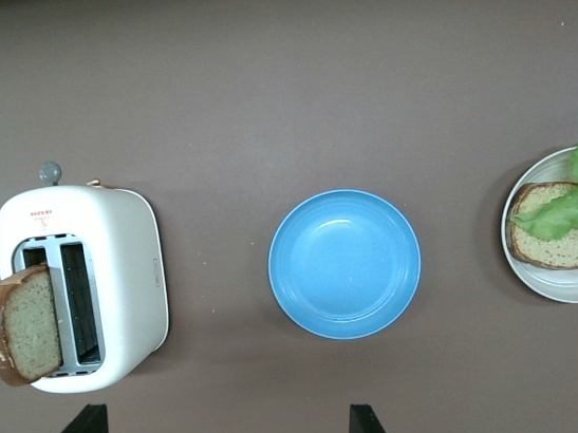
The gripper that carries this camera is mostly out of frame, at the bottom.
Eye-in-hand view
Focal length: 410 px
The round blue plate at x=345, y=259 lies to the gripper's right.
The top bread slice at x=18, y=308 lies to the gripper's left.
Projected onto the approach axis, the distance from the fingertips to the round blue plate at x=345, y=259 comes to thirty-nine centimetres.
The approach depth from the fingertips to the top bread slice at x=18, y=308 is about twenty-one centimetres.
